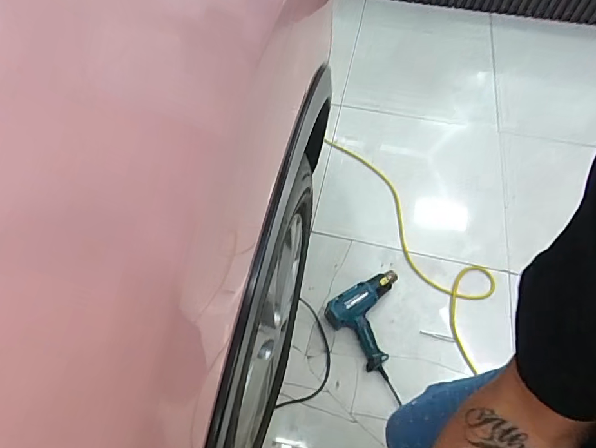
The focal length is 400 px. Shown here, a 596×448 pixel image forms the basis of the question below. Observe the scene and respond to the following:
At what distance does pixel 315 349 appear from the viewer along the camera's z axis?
113.3 centimetres

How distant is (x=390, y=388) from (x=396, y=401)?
0.036 m

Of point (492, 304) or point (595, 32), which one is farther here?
point (595, 32)

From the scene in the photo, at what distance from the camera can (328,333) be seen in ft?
3.841

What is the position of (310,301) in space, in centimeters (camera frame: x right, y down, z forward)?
(3.7, 23.1, 121.9)

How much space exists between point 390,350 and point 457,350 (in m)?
0.182

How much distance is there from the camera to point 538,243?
2.147 metres

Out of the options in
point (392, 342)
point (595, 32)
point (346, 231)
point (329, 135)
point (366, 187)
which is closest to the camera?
point (392, 342)

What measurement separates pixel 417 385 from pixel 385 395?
102 millimetres

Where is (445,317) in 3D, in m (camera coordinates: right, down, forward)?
(0.423, 0.269, 1.187)

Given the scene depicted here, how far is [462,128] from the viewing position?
185.1 cm

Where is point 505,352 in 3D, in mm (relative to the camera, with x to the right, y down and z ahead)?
(565, 351, 1139)

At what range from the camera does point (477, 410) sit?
0.347 m

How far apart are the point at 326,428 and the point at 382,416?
5.68 inches

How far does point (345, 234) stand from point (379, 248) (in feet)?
0.393

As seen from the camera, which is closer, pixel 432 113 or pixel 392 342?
pixel 392 342

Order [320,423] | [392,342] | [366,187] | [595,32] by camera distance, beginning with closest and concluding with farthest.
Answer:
[320,423], [392,342], [366,187], [595,32]

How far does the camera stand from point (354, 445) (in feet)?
3.314

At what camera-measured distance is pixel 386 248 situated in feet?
4.379

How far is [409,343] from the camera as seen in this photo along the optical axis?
1152 mm

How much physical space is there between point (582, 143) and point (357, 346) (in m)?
1.571

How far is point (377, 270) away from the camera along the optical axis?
1.308 m

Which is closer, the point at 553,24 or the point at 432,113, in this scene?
the point at 432,113
